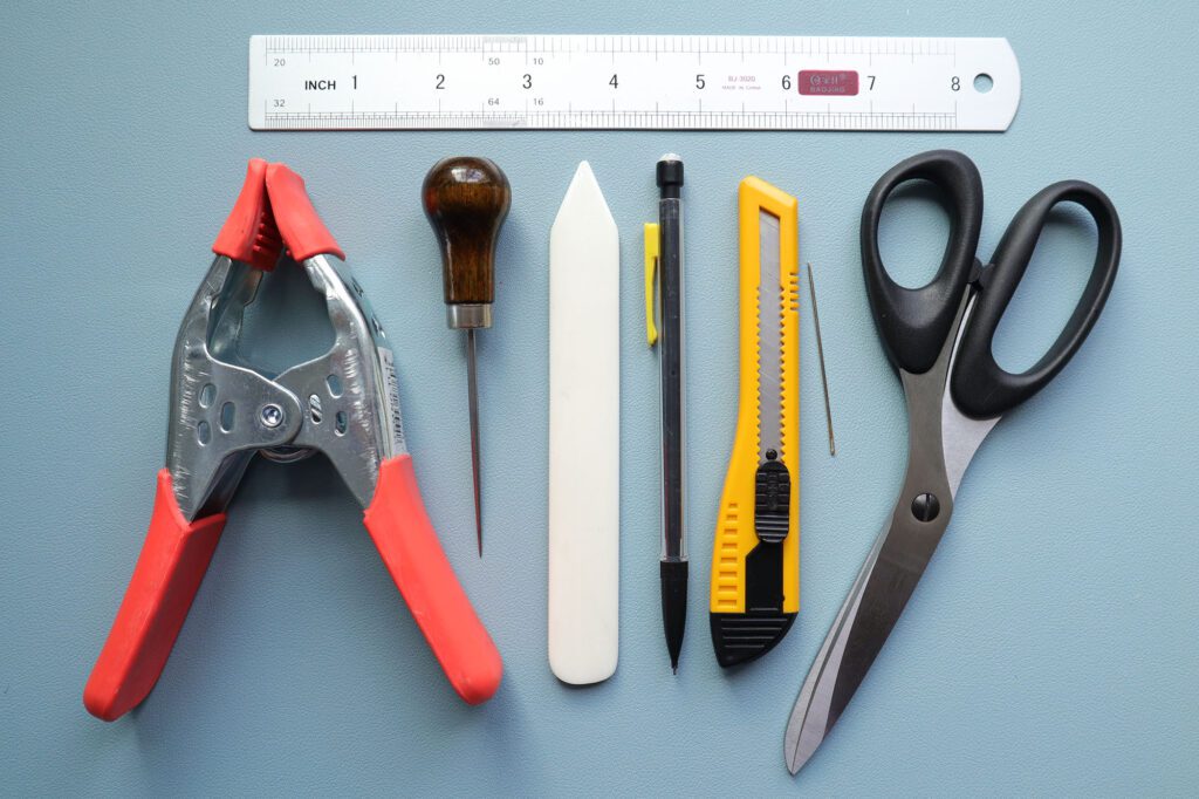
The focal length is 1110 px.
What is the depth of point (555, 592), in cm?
33.4
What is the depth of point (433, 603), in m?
0.311
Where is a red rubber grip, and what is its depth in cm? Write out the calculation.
Pixel: (431, 582)
Endpoints: (381, 469), (486, 700)
Size in pixels = √((486 − 381)² + (700 − 469)²) = 254 px
Physical size ≈ 7.1 cm
Depth = focal length × physical size ÷ size in pixels = 1110 × 7.1 ÷ 254 = 31.0 cm
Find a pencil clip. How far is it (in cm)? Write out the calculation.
Pixel: (649, 279)
Endpoints: (650, 346), (651, 222)
Size in pixels = √((651 − 650)² + (346 − 222)²) = 124 px
Physical size ≈ 3.7 cm
Depth = focal length × physical size ÷ size in pixels = 1110 × 3.7 ÷ 124 = 33.1 cm
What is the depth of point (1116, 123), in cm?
35.5
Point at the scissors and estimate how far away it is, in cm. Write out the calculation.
Pixel: (943, 400)
Endpoints: (799, 769), (1057, 184)
Size in pixels = √((1057 − 799)² + (769 − 184)²) = 639 px
Physical size ≈ 19.1 cm
Depth = focal length × physical size ÷ size in pixels = 1110 × 19.1 ÷ 639 = 33.2 cm
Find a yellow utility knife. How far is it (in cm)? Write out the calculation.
Pixel: (760, 439)
Endpoints: (749, 658), (775, 188)
Size in pixels = √((775 − 749)² + (658 − 188)²) = 471 px
Physical size ≈ 14.1 cm
Depth = focal length × physical size ÷ size in pixels = 1110 × 14.1 ÷ 471 = 33.2 cm
